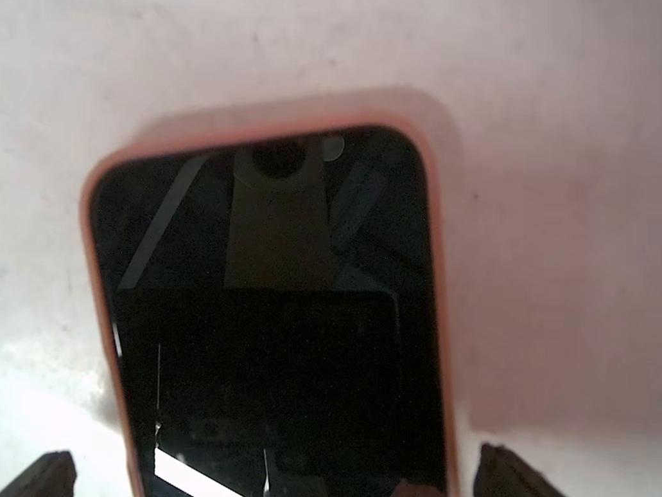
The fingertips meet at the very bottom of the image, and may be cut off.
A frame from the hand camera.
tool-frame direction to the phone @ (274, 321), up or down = up
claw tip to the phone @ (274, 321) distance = 3.3 centimeters
